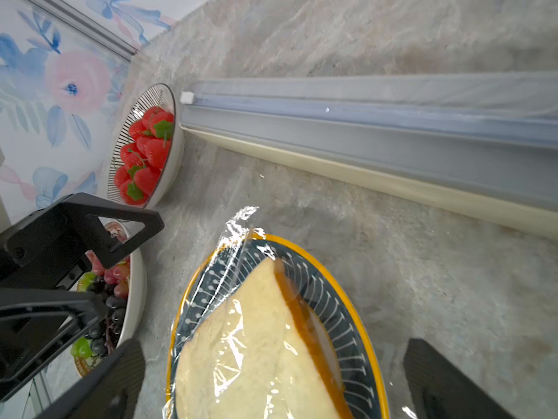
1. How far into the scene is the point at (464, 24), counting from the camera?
It's roughly 18.5 centimetres from the lens.
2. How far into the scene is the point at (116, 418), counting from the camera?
It's roughly 7.5 centimetres from the lens.
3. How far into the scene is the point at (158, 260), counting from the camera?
It's roughly 38.2 centimetres from the lens.
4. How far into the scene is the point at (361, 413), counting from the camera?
It's roughly 15.7 centimetres from the lens.
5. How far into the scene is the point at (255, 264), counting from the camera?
It's roughly 22.9 centimetres from the lens.
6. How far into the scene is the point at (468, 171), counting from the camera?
It's roughly 11.8 centimetres from the lens.
